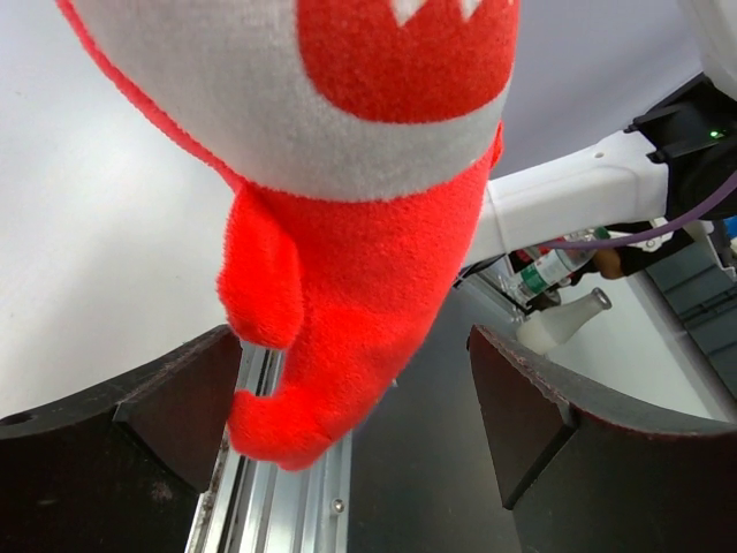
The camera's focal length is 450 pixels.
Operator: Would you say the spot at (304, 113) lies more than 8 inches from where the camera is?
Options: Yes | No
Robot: No
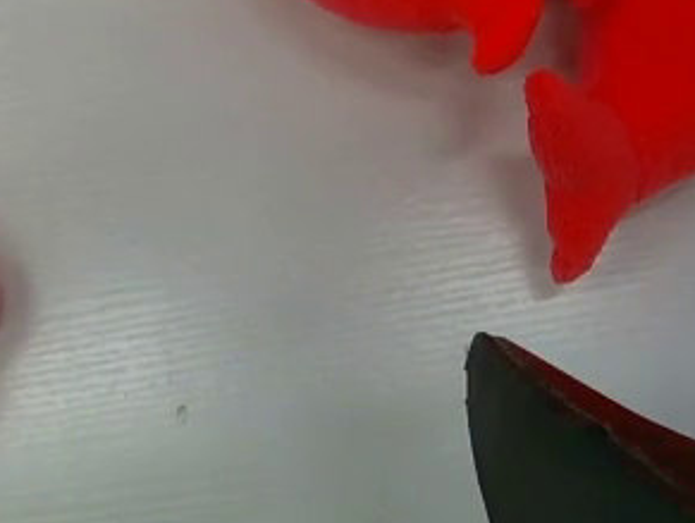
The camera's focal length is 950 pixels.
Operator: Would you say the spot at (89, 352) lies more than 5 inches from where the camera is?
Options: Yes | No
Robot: Yes
